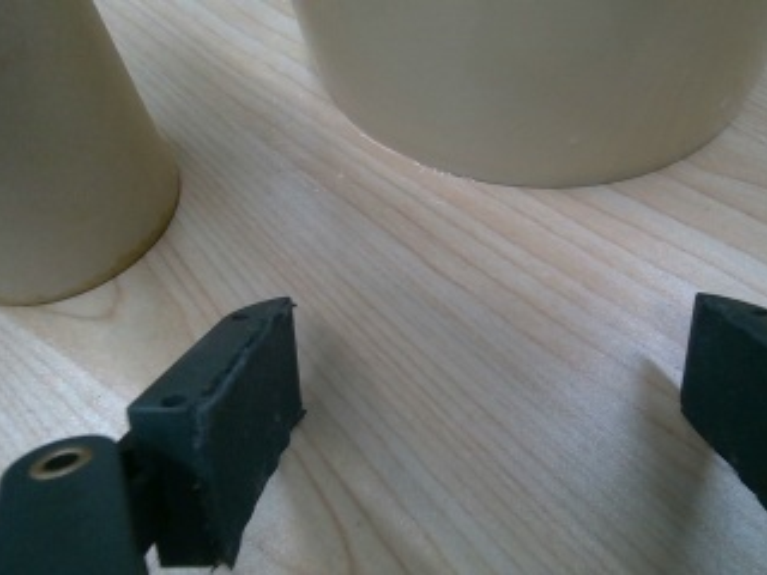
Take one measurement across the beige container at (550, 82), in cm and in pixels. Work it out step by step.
Actual size ≈ 10.6 cm
Edges: (329, 94), (746, 94)
Size in pixels = 746 - 329 = 417 px
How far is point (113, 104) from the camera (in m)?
0.101
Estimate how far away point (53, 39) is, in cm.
8.4
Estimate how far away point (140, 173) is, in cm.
11.2
